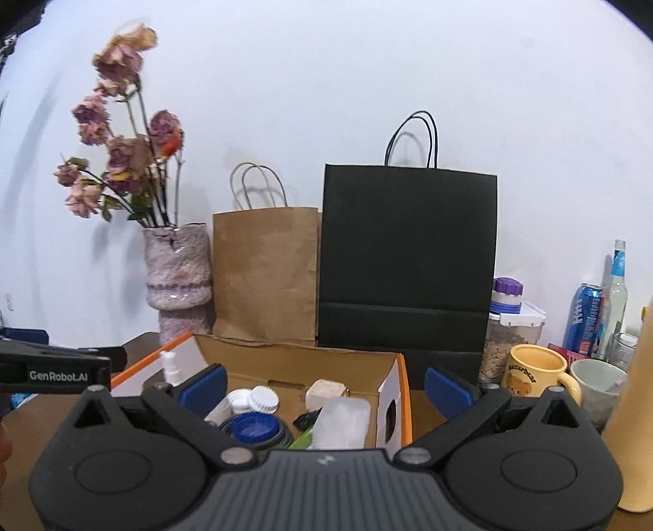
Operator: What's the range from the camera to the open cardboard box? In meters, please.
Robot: 0.420 meters
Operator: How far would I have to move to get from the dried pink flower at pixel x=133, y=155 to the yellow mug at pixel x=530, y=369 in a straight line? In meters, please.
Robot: 0.651 meters
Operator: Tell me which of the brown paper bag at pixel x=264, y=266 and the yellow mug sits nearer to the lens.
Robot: The yellow mug
